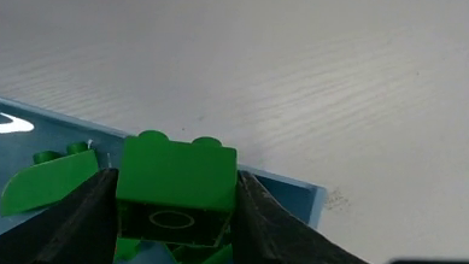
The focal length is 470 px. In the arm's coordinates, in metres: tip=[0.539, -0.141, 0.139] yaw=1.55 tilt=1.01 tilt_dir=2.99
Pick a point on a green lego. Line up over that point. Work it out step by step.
Green lego: pixel (176, 186)
Spot straight below the gripper: (172, 180)
Error right in the image ~ -0.003 m
Error up in the image ~ -0.002 m
Image right, in the arm's axes = (cos(yaw), sin(yaw)) = (cos(1.55), sin(1.55)) = (0.021, 1.000)
Image up, in the arm's axes = (-sin(yaw), cos(yaw)) = (-1.000, 0.021)
Move = error right * image right + error up * image up = -0.003 * (0.021, 1.000) + (-0.002) * (-1.000, 0.021) = (0.002, -0.003) m
Goal = tip + move = (0.539, -0.141) + (0.002, -0.003) = (0.541, -0.144) m
Distance to move = sqrt(0.002**2 + (-0.003)**2) = 0.004 m
Lined up to begin with (within 0.02 m)? 0.004 < 0.02, so yes
